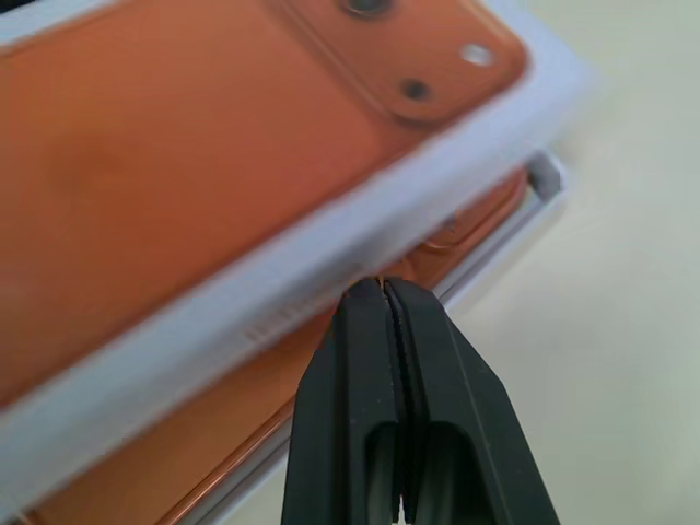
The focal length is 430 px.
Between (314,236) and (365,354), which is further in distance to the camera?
(314,236)

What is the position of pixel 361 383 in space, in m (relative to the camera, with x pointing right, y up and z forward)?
(0.002, -0.017, 0.062)

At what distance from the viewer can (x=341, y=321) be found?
0.245 feet

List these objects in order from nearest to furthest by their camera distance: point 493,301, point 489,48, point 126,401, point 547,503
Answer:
1. point 547,503
2. point 126,401
3. point 489,48
4. point 493,301

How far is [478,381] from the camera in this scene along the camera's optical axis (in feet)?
0.212

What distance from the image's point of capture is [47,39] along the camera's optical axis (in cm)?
10.3

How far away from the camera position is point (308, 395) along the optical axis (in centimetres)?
6.3

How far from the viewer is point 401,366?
0.068m

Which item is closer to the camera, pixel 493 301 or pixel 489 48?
pixel 489 48

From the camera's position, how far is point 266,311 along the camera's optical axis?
0.285ft

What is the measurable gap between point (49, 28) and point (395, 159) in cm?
9.0

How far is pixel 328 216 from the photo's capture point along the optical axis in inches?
3.56

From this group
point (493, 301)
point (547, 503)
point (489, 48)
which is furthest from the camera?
point (493, 301)

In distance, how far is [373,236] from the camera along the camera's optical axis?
9.4 cm

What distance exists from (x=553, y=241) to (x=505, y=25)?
2.88 inches

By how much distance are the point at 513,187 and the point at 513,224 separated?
0.022 meters

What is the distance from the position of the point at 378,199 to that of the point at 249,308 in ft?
0.117

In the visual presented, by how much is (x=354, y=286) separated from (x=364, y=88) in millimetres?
51

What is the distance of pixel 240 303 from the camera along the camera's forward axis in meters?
0.084

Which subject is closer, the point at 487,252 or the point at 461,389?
the point at 461,389

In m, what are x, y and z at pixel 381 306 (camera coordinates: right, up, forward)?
(0.007, -0.008, 0.078)

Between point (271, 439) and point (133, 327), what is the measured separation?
41mm

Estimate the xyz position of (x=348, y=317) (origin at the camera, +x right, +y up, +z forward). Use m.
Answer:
(0.001, -0.010, 0.074)
